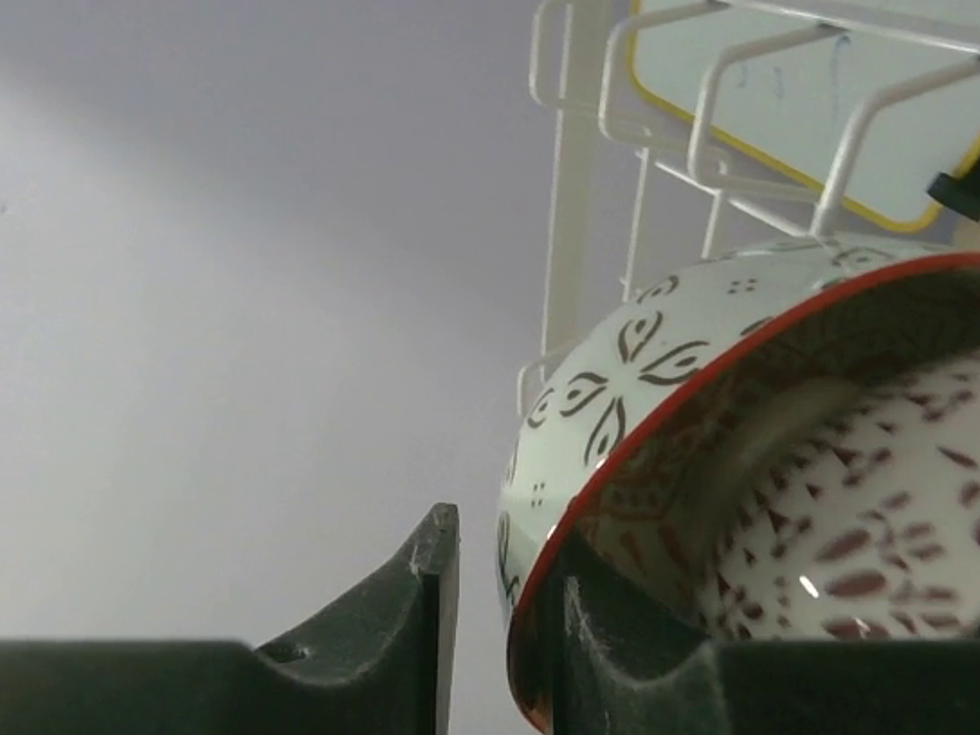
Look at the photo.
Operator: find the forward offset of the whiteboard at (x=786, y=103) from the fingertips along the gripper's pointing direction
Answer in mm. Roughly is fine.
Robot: 318 mm from the fingertips.
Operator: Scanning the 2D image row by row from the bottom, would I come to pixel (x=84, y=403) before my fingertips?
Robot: No.
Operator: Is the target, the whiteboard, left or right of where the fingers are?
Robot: Right.
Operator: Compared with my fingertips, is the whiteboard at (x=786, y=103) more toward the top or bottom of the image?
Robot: The whiteboard at (x=786, y=103) is closer to the top edge than the fingertips.
